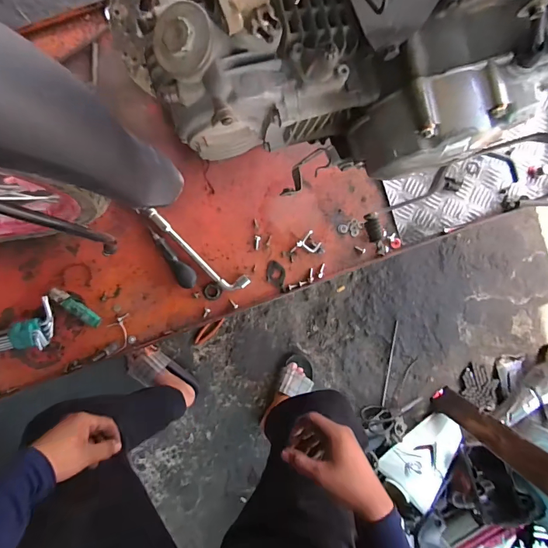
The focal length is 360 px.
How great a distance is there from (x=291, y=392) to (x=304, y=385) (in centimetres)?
5.4

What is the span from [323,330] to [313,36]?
3.041 feet

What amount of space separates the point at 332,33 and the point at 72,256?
581mm

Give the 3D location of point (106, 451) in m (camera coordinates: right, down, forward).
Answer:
(-0.228, 0.241, 0.483)

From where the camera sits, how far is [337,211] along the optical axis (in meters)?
0.674

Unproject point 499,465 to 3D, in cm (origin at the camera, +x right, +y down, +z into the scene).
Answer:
(62.0, 52.7, 98.2)

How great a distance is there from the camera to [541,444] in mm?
1051

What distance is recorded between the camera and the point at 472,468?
39.64 inches

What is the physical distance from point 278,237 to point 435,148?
0.385 m

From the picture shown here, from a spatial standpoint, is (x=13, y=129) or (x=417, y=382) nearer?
(x=13, y=129)

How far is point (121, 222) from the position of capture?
64.4 centimetres

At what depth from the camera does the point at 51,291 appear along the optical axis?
25.25 inches

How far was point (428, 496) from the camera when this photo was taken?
1.016 m

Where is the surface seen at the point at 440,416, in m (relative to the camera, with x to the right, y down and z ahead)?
(0.517, 0.441, 1.104)

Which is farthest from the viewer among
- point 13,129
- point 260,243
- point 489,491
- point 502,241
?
point 502,241

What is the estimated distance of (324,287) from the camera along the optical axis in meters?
1.116

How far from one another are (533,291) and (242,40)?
4.019 ft

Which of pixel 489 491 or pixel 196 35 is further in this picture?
pixel 489 491

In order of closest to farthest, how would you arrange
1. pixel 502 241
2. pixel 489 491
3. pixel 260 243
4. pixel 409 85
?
pixel 409 85
pixel 260 243
pixel 489 491
pixel 502 241

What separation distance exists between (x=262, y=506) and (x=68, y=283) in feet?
1.746

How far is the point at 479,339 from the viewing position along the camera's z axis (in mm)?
1140

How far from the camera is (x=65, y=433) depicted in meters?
0.459
